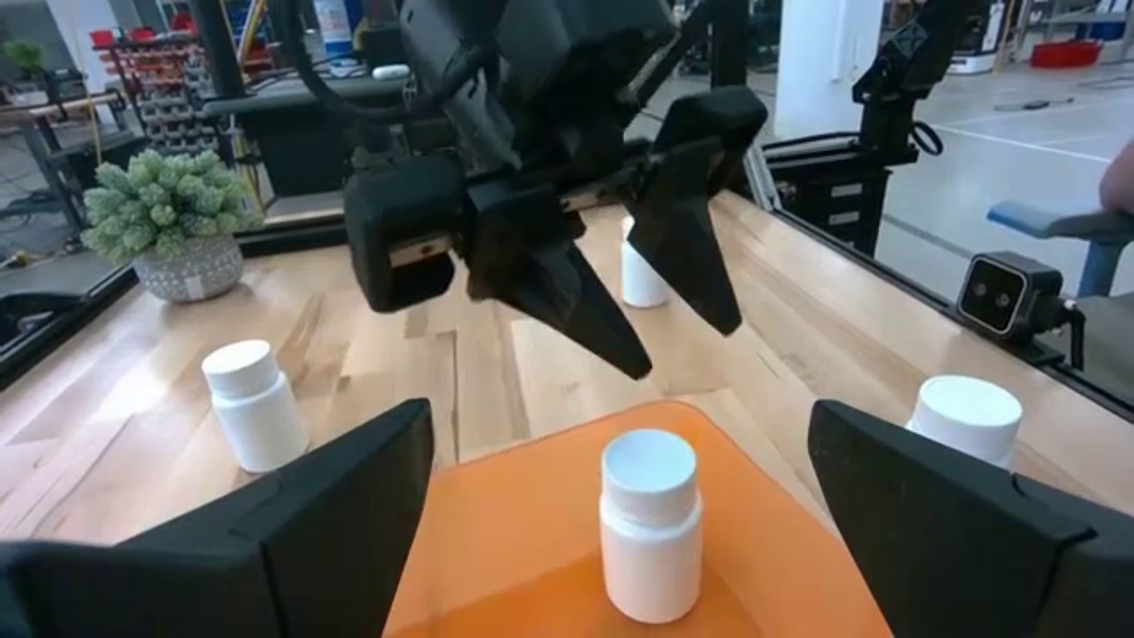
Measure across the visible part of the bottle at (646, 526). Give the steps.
Actual size ≈ 3.9 cm
Edges: (599, 526), (700, 526)
Size in pixels = 700 - 599 = 101 px
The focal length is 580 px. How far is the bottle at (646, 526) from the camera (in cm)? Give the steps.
Distance = focal length · actual size / size in pixels = 580 · 3.9 / 101 = 22.4 cm
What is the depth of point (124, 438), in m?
0.383
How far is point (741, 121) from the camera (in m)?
0.239
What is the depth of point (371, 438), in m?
0.086
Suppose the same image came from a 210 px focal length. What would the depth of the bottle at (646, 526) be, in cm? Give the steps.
Distance = focal length · actual size / size in pixels = 210 · 3.9 / 101 = 8.1 cm
